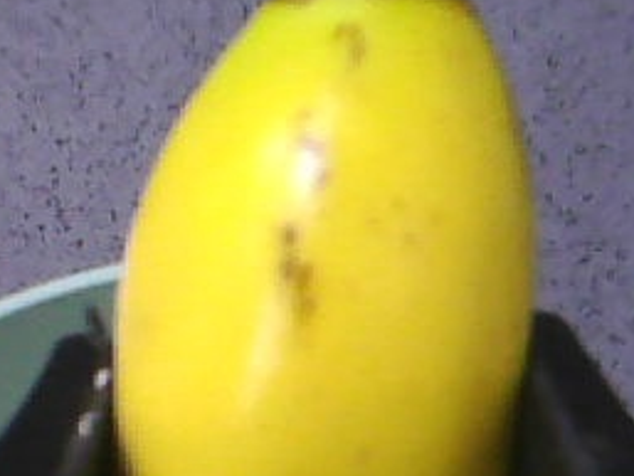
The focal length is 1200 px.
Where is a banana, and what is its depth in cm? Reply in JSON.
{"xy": [326, 294], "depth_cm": 8.7}
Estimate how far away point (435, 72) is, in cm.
9.6
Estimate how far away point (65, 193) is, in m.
0.365
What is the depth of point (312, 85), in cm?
9.4
